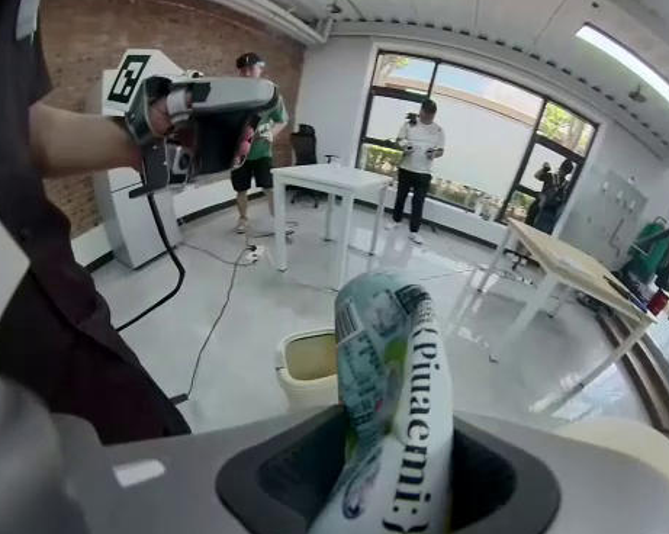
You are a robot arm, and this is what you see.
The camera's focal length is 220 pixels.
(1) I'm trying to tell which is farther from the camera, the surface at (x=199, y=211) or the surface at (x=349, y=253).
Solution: the surface at (x=199, y=211)
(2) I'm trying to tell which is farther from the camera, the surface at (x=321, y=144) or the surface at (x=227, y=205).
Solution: the surface at (x=321, y=144)
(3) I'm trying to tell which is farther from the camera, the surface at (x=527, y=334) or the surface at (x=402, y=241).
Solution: the surface at (x=402, y=241)
